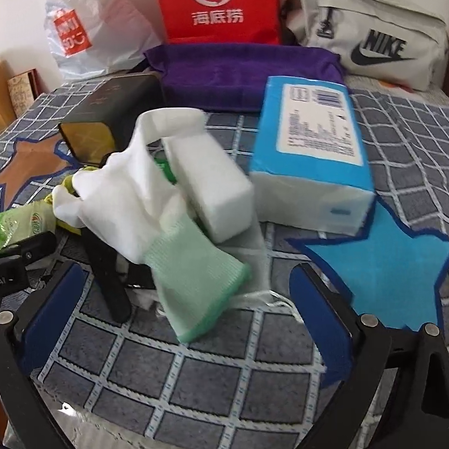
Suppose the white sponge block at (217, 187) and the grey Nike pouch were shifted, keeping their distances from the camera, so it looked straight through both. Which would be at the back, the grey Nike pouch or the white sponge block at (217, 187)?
The grey Nike pouch
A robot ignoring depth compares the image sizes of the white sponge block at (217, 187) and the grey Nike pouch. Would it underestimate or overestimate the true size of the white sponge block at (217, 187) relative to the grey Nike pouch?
Overestimate
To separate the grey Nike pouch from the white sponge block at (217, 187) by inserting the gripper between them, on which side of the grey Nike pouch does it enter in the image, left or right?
Left
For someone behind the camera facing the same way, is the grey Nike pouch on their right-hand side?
Yes
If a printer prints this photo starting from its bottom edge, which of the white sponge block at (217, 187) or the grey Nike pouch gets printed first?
The white sponge block
